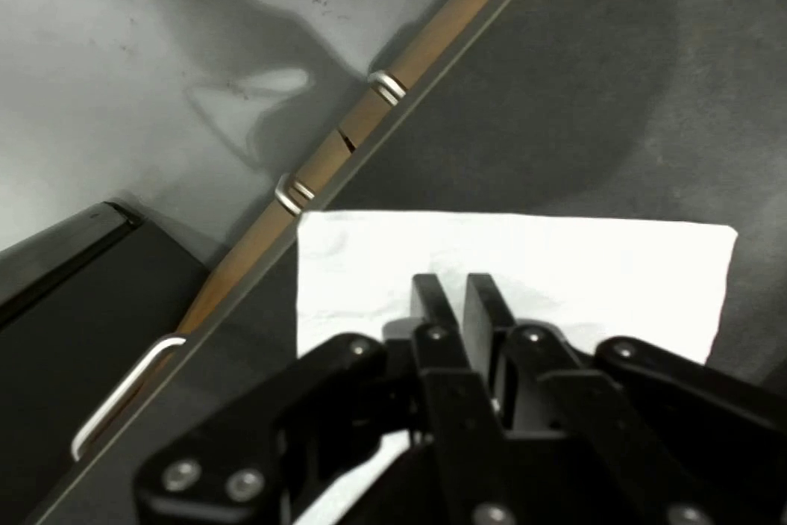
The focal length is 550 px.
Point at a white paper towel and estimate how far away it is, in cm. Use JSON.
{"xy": [612, 277], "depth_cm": 19.0}
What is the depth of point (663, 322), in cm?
19.6
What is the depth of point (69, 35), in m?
0.929
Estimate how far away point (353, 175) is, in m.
0.178
